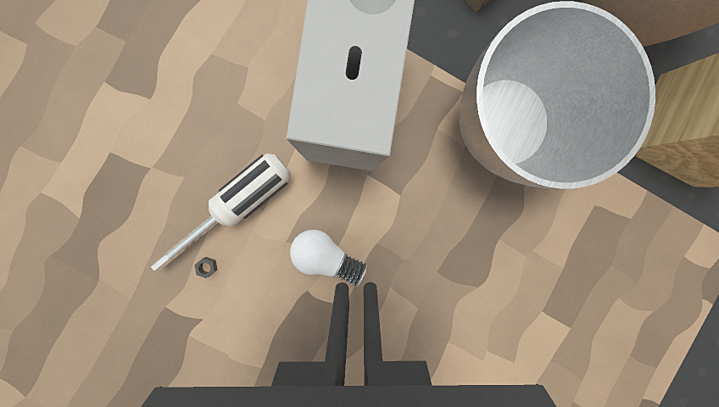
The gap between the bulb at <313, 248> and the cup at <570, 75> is 3 inches.
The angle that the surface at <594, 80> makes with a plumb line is 13 degrees.
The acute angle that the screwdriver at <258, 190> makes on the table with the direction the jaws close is 39 degrees.
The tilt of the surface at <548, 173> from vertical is 16 degrees.
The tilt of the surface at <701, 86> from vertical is 0 degrees.
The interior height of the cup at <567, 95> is 2 inches.
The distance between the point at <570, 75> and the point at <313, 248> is 6 inches.
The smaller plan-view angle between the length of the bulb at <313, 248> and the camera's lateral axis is 27 degrees.
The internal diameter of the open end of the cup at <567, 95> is 3 inches.
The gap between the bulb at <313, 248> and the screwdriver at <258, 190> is 1 inch.
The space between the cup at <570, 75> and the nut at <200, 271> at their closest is 6 inches.
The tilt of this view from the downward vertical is 4 degrees.
